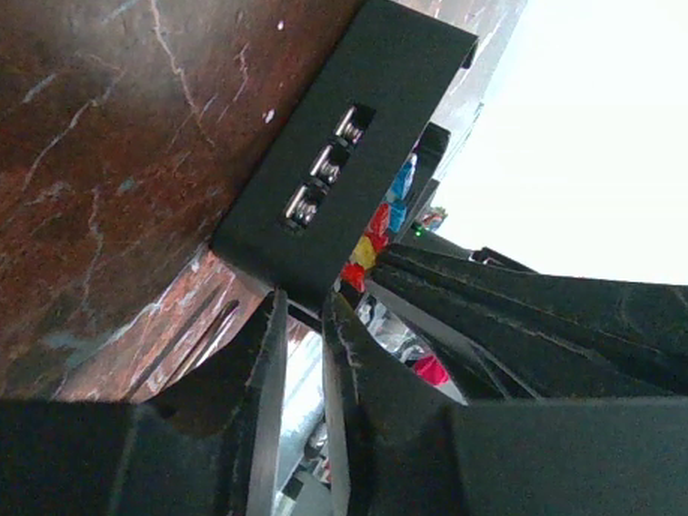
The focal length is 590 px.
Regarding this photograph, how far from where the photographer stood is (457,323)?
14.6 cm

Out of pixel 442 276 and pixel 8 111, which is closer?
pixel 8 111

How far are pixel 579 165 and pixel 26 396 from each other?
74.9 cm

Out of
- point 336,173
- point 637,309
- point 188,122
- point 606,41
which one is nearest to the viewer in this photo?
point 188,122

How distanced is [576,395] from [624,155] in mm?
678

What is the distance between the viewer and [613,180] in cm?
74.6

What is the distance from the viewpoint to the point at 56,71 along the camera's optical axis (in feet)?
0.231

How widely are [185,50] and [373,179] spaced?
6.4 cm

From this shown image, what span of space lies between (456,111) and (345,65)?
0.373 meters

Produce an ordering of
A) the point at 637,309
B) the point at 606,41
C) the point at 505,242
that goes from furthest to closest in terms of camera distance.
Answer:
the point at 505,242, the point at 606,41, the point at 637,309

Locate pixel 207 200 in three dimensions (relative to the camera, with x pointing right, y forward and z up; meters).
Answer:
(-0.031, 0.133, 0.013)

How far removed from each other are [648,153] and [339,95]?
66.6 cm

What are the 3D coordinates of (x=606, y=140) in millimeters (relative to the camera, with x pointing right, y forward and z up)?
(314, 717, 142)

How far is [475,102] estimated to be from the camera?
646mm

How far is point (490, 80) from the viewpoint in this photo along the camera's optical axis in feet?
2.131

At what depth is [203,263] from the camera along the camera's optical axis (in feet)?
0.491

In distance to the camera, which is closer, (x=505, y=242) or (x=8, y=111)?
(x=8, y=111)

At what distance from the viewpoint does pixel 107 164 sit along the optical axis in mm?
90

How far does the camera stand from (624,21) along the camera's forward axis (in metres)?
0.633

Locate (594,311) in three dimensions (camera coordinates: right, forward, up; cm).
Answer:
(5.5, 13.4, -1.2)

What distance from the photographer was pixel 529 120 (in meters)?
0.735

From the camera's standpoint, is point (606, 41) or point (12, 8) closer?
point (12, 8)

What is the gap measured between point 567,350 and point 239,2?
99 mm
